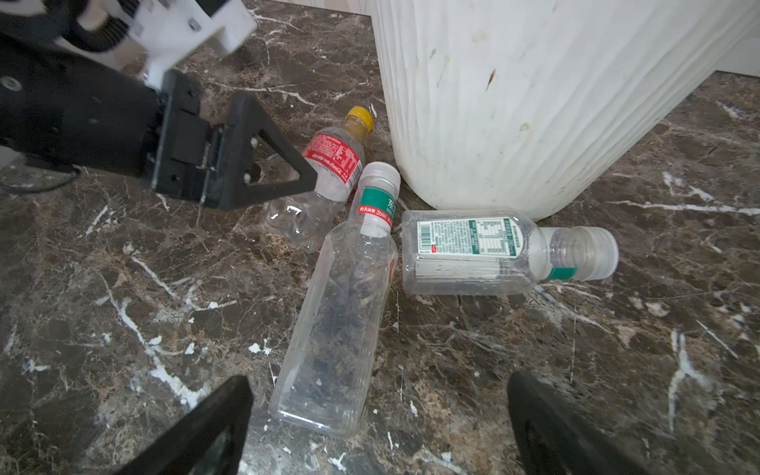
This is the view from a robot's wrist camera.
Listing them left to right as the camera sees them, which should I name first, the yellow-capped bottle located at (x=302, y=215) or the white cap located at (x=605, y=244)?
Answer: The yellow-capped bottle
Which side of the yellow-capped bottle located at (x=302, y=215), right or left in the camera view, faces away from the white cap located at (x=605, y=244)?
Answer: Left
